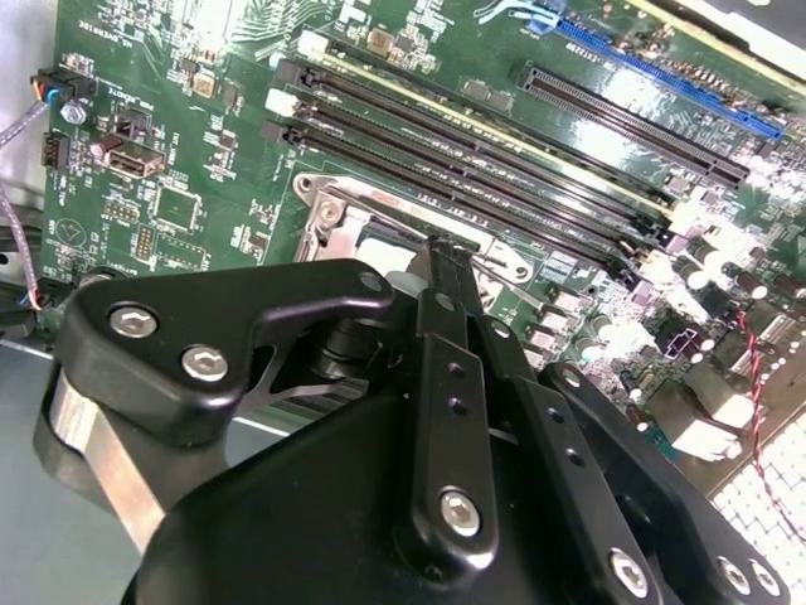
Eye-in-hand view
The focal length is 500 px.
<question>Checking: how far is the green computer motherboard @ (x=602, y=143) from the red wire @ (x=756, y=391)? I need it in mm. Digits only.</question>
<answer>111</answer>
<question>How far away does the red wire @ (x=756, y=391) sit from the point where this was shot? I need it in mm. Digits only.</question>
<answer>187</answer>
